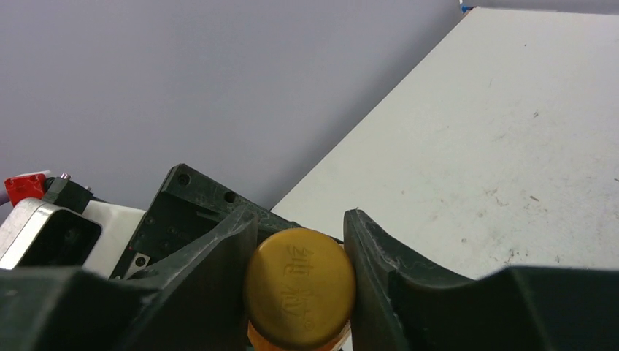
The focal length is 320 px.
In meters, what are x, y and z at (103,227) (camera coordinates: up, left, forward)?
(-0.032, 0.125, 0.192)

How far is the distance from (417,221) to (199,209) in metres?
0.40

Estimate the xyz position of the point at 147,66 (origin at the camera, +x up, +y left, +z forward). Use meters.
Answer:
(0.185, 0.273, 0.536)

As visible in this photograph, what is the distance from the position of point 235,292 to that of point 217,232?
0.068ft

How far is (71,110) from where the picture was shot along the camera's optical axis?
20.37 inches

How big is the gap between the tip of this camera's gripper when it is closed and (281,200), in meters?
0.60

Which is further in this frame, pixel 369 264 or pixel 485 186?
pixel 485 186

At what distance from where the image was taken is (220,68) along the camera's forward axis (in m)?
0.59

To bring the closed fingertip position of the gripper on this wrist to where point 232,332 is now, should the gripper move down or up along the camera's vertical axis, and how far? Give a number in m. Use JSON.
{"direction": "down", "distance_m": 0.031}

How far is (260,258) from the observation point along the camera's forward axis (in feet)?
0.36

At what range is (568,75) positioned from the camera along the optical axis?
510mm

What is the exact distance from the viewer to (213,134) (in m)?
0.64

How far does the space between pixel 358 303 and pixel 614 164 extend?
0.48 metres

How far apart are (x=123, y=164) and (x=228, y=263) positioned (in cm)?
59.1

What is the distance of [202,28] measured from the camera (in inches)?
21.59

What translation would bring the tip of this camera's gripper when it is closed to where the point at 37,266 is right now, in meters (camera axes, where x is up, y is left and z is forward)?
(-0.029, 0.137, 0.013)

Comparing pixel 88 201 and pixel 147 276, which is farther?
pixel 88 201

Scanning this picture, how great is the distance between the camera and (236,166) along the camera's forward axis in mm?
694

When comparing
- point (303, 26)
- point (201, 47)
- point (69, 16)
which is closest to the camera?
point (69, 16)

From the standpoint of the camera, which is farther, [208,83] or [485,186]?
[208,83]

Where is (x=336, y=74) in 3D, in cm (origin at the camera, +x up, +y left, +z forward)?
(22.2, -6.6, 70.5)

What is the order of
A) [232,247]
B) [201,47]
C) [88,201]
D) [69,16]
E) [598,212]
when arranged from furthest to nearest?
[201,47] > [69,16] > [598,212] > [88,201] > [232,247]

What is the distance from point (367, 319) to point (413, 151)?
546 mm

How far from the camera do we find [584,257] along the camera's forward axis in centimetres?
36.8

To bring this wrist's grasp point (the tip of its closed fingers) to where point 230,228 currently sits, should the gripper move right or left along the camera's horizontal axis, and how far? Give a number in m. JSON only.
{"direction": "left", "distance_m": 0.024}

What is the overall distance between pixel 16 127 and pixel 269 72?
0.43m

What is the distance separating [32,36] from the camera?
46.0 centimetres
